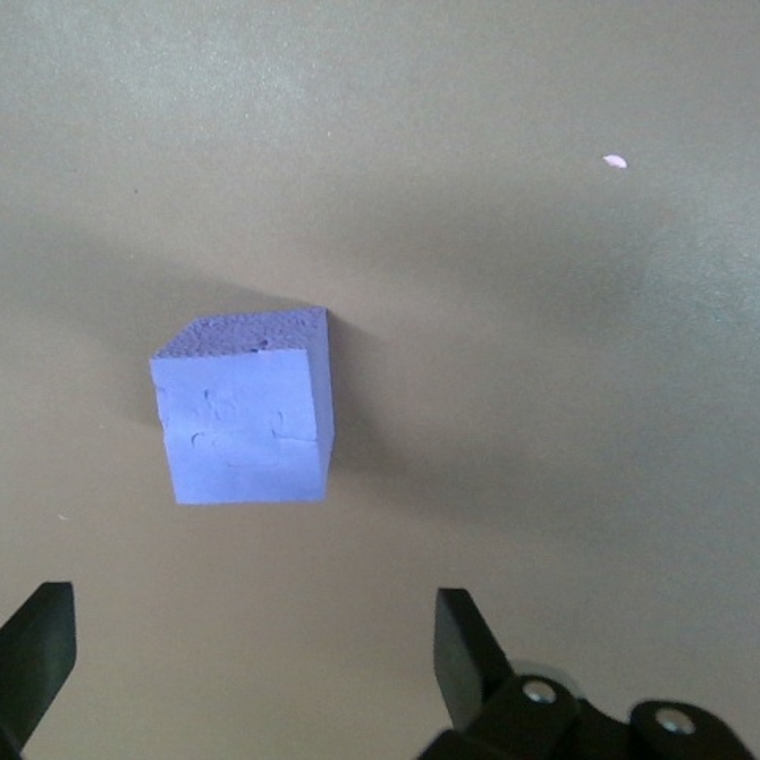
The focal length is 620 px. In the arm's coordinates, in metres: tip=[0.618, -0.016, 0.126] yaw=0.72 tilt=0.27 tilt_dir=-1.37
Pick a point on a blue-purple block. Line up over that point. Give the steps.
Blue-purple block: pixel (243, 380)
Going straight down, the gripper lands at: (293, 489)
Offset right in the picture ≈ -0.017 m
Offset up in the picture ≈ 0.043 m
Picture right, in the arm's axes = (cos(yaw), sin(yaw)) = (cos(0.72), sin(0.72)) = (0.752, 0.659)
Picture up, in the arm's axes = (-sin(yaw), cos(yaw)) = (-0.659, 0.752)
Move = offset right × picture right + offset up × picture up = -0.017 × (0.752, 0.659) + 0.043 × (-0.659, 0.752) = (-0.041, 0.021) m
Goal = tip + move = (0.618, -0.016) + (-0.041, 0.021) = (0.577, 0.005) m
Distance to move = √((-0.041)² + 0.021²) = 0.046 m
Lined up to begin with (within 0.02 m)? 0.046 ≥ 0.02, so no
